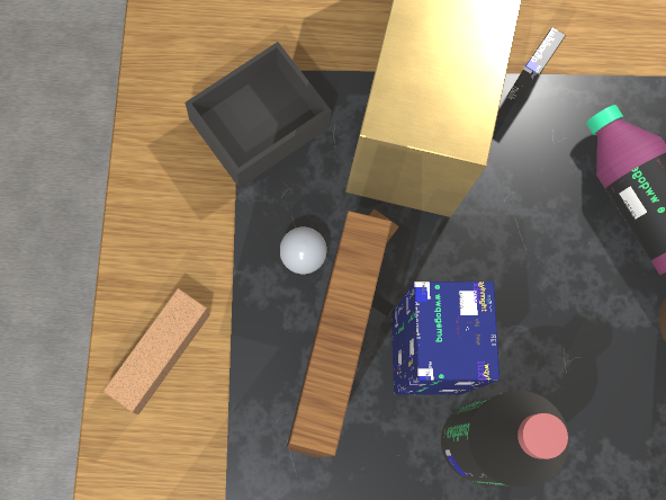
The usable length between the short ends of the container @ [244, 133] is 0.10 m.
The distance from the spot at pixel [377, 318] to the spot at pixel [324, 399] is 0.22 m.
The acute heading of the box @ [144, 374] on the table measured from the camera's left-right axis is 56°.
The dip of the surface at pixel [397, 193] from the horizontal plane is 90°.
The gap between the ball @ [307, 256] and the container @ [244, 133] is 0.07 m.
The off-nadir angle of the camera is 14°.
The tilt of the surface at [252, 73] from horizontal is 89°.
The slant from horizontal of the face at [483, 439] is 60°.
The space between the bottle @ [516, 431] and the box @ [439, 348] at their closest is 0.01 m.
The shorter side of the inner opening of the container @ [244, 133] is 0.08 m.
